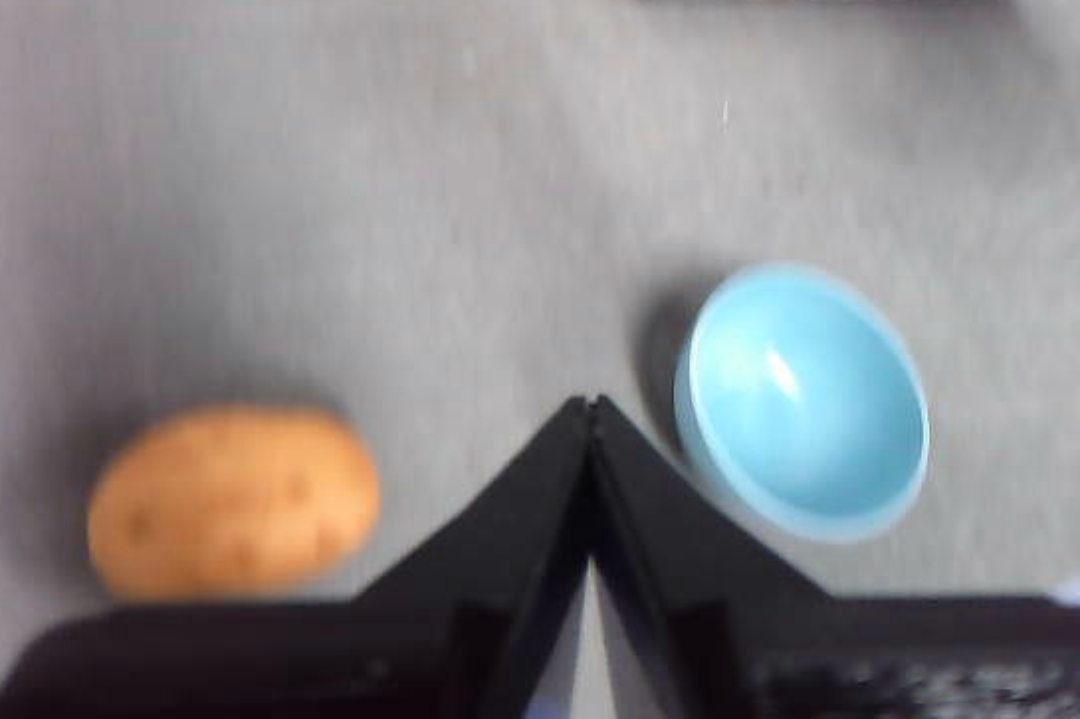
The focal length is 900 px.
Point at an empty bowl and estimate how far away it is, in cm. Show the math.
Pixel: (805, 399)
Edges: (685, 343), (926, 463)
Apparent size = sqrt((926 - 685)**2 + (463 - 343)**2) = 269 px
Real size ~ 12.1 cm
Depth = focal length * real size / apparent size = 900 * 12.1 / 269 = 40.5 cm
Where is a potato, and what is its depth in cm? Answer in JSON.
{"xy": [232, 500], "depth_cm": 29.4}
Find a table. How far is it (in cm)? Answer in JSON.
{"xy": [337, 165], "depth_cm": 42.8}
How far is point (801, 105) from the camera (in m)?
0.560
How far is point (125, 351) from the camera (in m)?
0.358
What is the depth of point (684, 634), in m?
0.066
